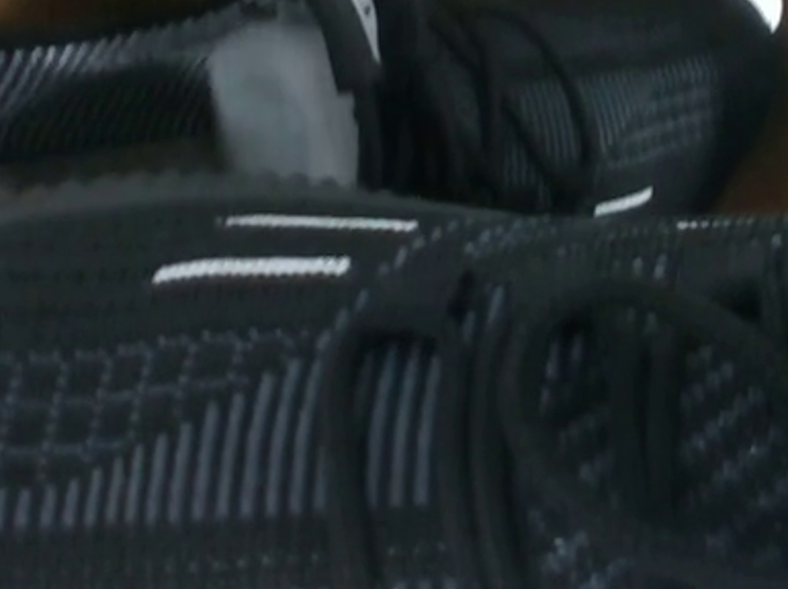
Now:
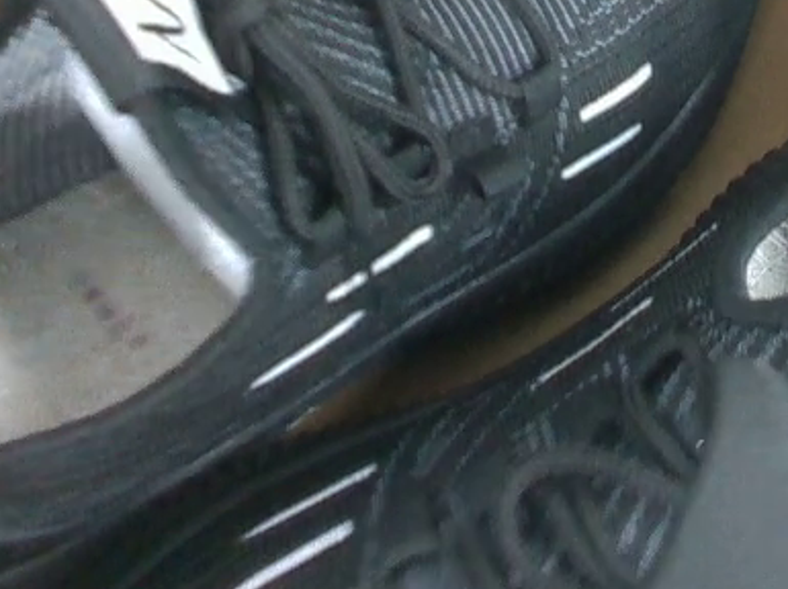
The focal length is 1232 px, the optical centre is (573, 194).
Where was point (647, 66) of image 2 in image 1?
[650, 189]
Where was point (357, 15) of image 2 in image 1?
[469, 81]
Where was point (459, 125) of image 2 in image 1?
[515, 187]
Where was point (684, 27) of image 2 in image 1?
[682, 171]
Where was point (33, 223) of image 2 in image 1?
[132, 153]
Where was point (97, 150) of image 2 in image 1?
[205, 112]
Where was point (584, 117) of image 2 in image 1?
[596, 212]
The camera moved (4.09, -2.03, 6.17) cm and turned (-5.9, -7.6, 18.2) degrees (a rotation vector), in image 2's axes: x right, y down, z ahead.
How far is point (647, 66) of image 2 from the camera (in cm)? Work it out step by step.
Match in image 1: (650, 189)
Lens distortion: small
With the camera's turn undone = (650, 189) rotated by (5.9, 7.6, -18.2) degrees = (789, 12)
Disparity in x = 789 - 647 = 142 px
Pixels from centre = 789 - 573 = 216 px
Depth = (focal length * move right - pixels from centre * move ahead) / disparity = (1232 * 4.09 - 216 * 6.17) / 142 = (5038.88 - 1332.72) / 142 = 3706.16 / 142 = 26.1 cm
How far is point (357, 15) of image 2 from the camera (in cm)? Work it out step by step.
Match in image 1: (469, 81)
Lens distortion: small
With the camera's turn undone = (469, 81) rotated by (5.9, 7.6, -18.2) degrees = (579, -33)
Disparity in x = 579 - 357 = 222 px
Pixels from centre = 579 - 573 = 6 px
Depth = (focal length * move right - pixels from centre * move ahead) / disparity = (1232 * 4.09 - 6 * 6.17) / 222 = (5038.88 - 37.02) / 222 = 5001.86 / 222 = 22.5 cm
